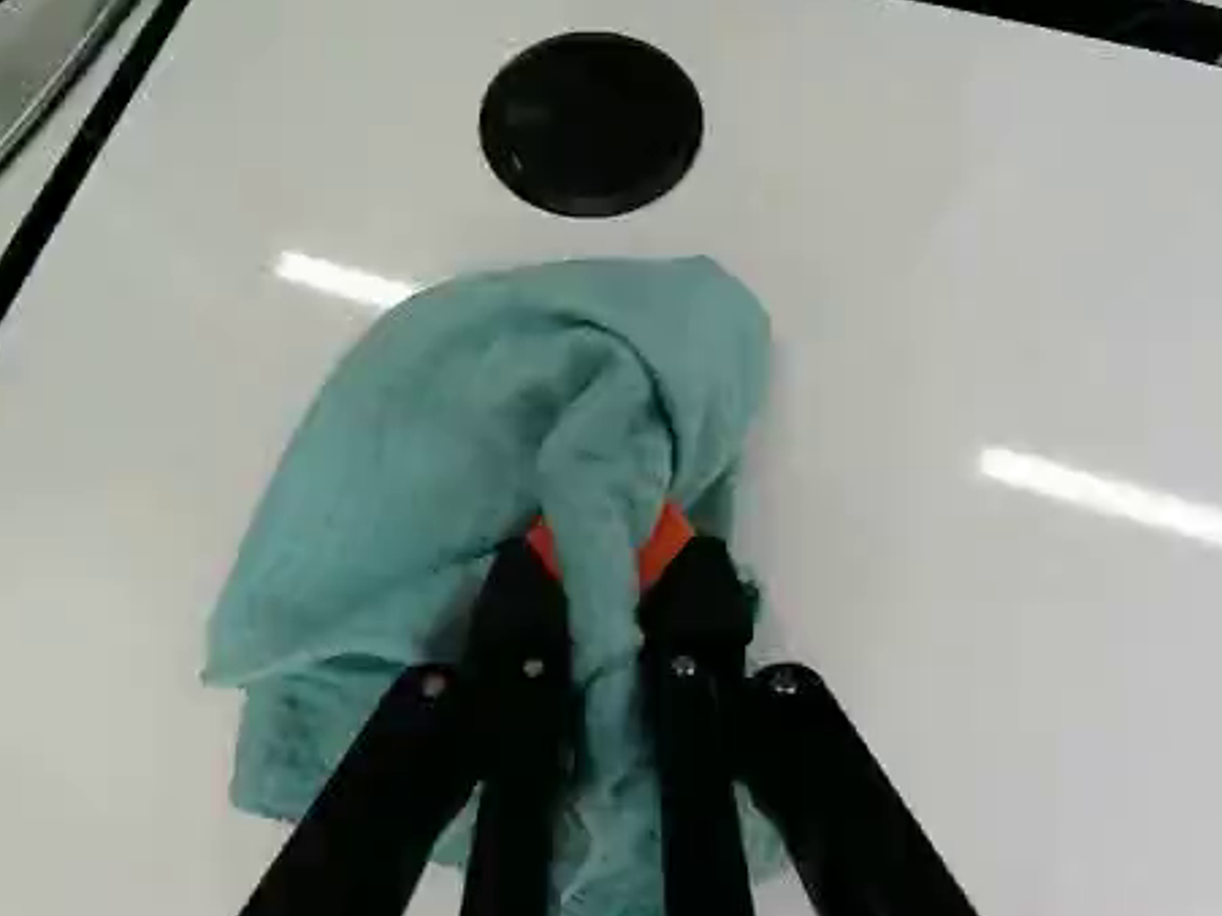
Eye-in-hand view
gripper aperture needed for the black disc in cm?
Approximately 9.0 centimeters
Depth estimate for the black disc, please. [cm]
Approximately 25.8 centimeters
